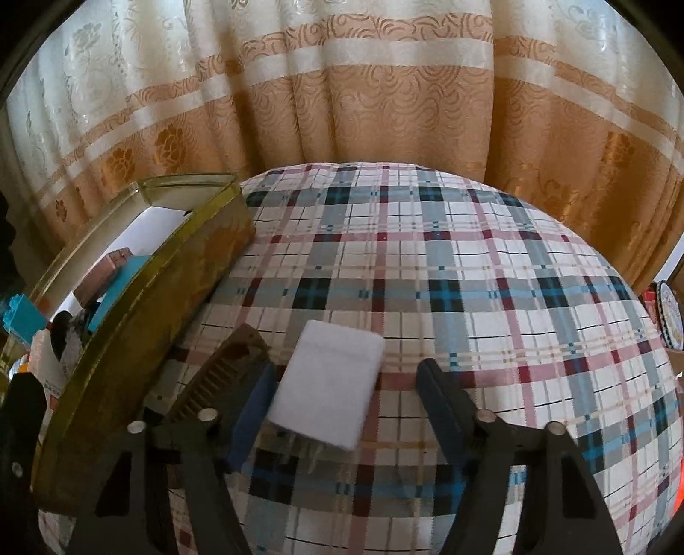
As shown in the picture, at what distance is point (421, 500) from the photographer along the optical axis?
8.3cm

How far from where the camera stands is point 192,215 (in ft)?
0.440

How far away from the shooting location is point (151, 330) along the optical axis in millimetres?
122

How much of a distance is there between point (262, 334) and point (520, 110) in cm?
36.6

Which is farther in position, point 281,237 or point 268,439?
point 281,237

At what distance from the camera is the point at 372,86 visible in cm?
22.0

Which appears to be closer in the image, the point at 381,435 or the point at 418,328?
the point at 381,435

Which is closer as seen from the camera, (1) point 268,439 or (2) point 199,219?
(1) point 268,439

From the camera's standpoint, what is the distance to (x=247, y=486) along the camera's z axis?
0.092 m

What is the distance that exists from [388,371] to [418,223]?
12.0cm

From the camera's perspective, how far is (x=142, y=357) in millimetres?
116

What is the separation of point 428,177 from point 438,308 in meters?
0.150

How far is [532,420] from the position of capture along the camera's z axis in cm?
9.5

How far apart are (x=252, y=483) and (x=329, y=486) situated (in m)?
0.036

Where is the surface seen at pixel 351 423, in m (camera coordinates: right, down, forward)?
(0.003, 0.050, 0.093)

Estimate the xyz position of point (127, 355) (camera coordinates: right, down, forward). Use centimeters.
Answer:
(-12.1, 3.4, 10.5)

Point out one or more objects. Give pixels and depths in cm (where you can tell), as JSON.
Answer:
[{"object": "white plug adapter", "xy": [329, 391], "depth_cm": 10.1}, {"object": "brown comb", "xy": [218, 376], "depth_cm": 11.7}, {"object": "round tin", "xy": [669, 315]}, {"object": "plaid tablecloth", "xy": [470, 298], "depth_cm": 14.7}, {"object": "tray", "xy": [141, 325], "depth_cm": 11.4}]

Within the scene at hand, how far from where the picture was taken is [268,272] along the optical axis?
179mm
